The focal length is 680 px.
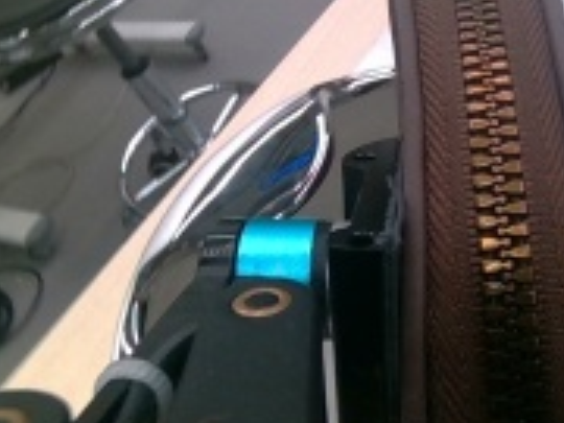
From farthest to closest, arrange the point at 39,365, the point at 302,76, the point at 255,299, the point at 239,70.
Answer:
1. the point at 239,70
2. the point at 302,76
3. the point at 39,365
4. the point at 255,299

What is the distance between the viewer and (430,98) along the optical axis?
0.10 meters

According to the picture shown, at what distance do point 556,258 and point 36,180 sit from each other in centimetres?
169.7

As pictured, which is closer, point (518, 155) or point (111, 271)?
point (518, 155)

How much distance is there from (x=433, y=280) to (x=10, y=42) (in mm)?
934

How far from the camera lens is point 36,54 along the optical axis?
942 mm

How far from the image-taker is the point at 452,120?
0.10m

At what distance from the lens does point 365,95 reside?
0.17 metres

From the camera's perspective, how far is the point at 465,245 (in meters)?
0.09

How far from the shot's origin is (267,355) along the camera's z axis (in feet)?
0.23

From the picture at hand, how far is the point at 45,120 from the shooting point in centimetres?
183.5

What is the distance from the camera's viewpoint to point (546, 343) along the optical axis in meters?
0.08

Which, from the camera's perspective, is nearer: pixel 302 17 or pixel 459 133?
pixel 459 133

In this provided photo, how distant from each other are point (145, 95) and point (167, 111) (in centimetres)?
5.7

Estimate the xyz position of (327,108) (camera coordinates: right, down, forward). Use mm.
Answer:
(12, -26, 172)

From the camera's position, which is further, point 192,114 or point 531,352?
point 192,114

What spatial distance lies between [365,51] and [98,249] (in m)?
1.13

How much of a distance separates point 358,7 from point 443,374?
0.36 m

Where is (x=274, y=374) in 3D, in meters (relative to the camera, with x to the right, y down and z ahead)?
(0.000, 0.016, 0.067)

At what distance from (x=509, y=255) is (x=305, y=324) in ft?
0.10

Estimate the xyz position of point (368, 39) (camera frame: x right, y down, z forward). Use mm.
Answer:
(49, -97, 380)

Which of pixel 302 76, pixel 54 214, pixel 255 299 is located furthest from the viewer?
pixel 54 214

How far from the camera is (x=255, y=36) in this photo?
177.3cm
